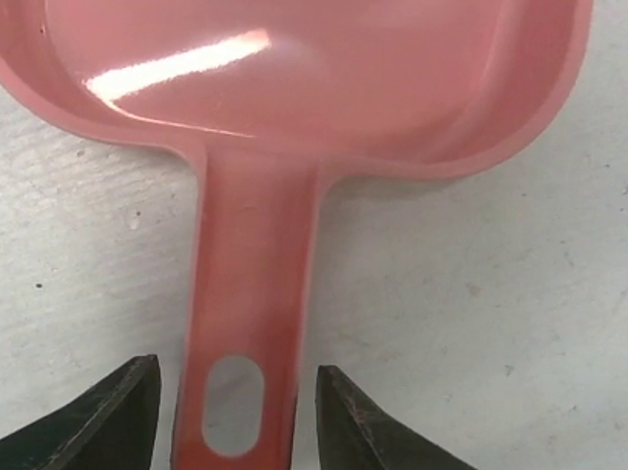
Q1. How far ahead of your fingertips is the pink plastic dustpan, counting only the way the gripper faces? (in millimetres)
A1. 67 millimetres

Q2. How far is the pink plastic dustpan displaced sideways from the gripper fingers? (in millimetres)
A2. right by 14 millimetres

